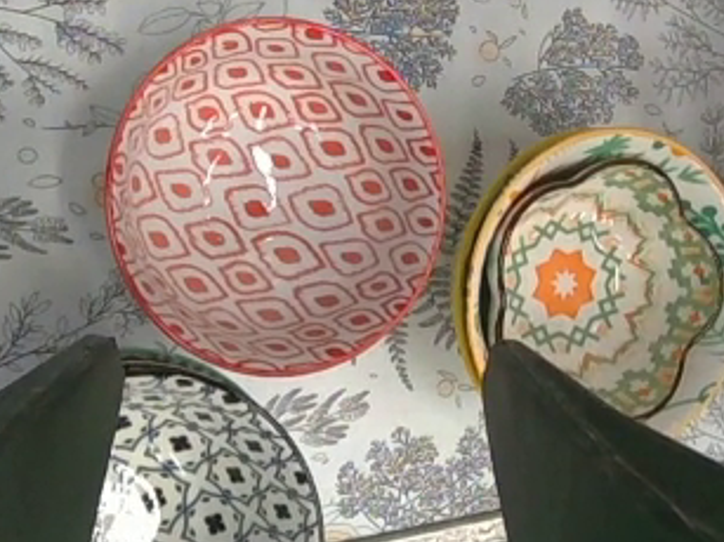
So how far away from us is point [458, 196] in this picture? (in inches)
Approx. 15.2 inches
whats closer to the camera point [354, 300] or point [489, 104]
Point [354, 300]
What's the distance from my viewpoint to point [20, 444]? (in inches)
Approx. 3.9 inches
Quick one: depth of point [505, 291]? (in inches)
Approx. 14.3 inches
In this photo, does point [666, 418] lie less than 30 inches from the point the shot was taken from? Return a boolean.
True
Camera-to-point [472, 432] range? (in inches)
Approx. 15.6 inches
